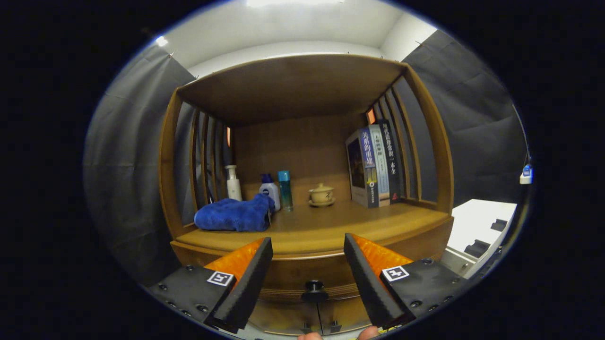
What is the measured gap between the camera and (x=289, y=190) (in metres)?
0.507

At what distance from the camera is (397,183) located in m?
0.367

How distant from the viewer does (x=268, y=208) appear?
0.345 meters

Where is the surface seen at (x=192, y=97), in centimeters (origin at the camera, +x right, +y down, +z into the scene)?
(-31.3, -23.2, 27.2)

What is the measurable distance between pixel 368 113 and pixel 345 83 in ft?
0.720

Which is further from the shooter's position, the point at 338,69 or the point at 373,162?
the point at 373,162

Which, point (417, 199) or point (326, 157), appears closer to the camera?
point (417, 199)

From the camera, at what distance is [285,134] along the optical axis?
577mm

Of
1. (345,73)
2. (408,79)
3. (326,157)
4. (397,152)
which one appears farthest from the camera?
(326,157)

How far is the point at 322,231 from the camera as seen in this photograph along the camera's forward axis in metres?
0.260

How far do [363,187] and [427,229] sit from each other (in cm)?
24.9

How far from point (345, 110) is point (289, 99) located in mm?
235

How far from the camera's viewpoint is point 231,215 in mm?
275

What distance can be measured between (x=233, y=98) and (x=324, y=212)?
18.01 inches

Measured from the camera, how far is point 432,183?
10.37 inches

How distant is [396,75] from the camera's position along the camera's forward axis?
274 millimetres

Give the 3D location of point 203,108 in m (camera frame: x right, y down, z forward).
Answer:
(-0.320, -0.223, 0.349)

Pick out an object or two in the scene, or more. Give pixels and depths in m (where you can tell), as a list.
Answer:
- lidded cup [322,194]: 0.491 m
- dark round knob [314,289]
- cabinet [307,156]: 0.572 m
- blue cloth [234,215]: 0.276 m
- bench [331,226]: 0.281 m
